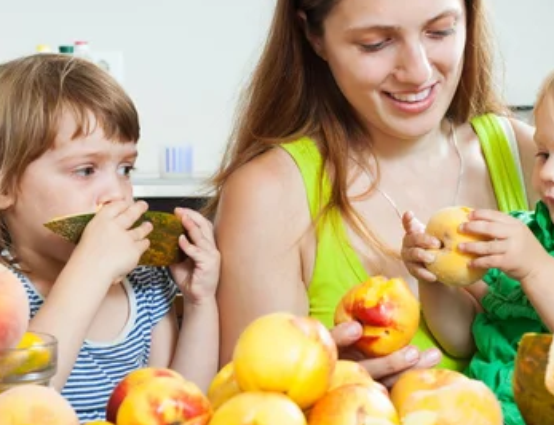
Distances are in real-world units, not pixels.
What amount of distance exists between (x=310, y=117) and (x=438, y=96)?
234 millimetres

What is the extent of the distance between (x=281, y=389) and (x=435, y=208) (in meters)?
0.96

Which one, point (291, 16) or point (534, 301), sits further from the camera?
point (291, 16)

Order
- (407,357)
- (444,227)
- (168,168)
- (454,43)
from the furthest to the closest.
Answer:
(168,168) → (454,43) → (444,227) → (407,357)

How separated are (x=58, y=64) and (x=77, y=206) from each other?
0.69 feet

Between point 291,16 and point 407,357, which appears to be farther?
point 291,16

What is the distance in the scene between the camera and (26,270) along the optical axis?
1.64 metres

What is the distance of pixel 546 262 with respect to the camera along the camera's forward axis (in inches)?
52.7

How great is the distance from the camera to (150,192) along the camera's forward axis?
10.2 feet

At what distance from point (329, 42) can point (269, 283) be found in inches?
12.9

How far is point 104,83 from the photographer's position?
5.30 feet

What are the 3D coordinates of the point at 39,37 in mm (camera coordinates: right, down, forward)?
(-713, -524, 3740)

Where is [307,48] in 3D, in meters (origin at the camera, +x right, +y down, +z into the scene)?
(0.04, -0.23, 1.75)

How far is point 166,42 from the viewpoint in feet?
12.2

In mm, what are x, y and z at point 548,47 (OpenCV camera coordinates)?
(802, -488, 3651)

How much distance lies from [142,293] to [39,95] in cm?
30

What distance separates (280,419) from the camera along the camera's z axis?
2.57 ft

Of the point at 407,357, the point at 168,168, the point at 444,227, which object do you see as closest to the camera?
the point at 407,357

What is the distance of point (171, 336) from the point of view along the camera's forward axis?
1.70 meters

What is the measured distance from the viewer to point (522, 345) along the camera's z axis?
85 centimetres

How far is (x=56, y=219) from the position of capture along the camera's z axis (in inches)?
58.3

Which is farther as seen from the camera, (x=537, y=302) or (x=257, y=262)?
(x=257, y=262)

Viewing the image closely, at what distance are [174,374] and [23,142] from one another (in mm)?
770
